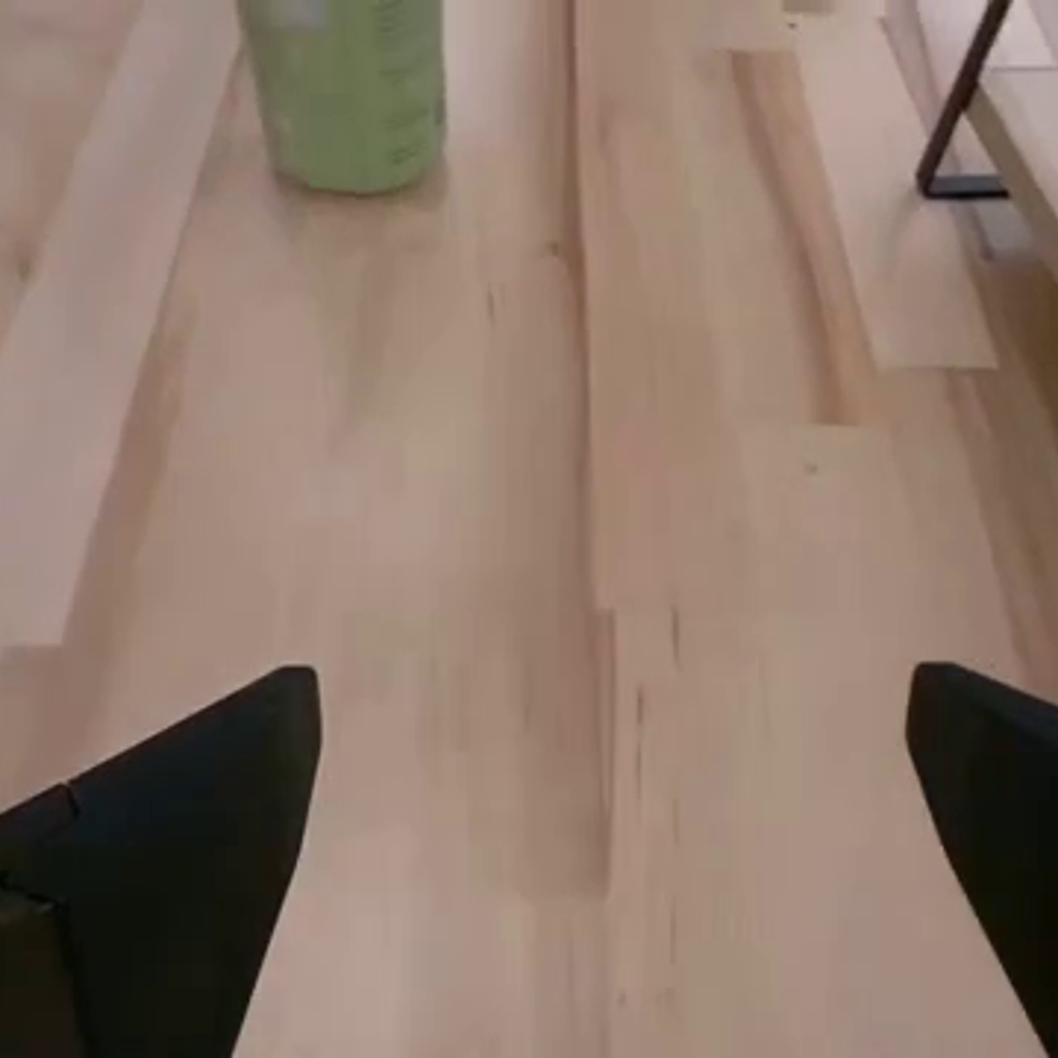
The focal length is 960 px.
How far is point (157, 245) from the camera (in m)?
0.321
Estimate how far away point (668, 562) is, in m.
0.264
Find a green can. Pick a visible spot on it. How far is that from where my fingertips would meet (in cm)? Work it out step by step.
Where the fingertips would meet: pixel (632, 698), depth: about 10.9 cm
Green can: pixel (345, 54), depth: about 29.0 cm
Forward = object depth - fingertip depth = 29.0 - 10.9 = 18.1 cm
Right of the fingertips: about -7.0 cm
Down from the fingertips: about -16.5 cm
Distance = sqrt(forward^2 + right^2 + down^2) = sqrt(18.1^2 + (-7.0)^2 + (-16.5)^2) = 25.5 cm
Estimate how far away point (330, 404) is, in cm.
28.8
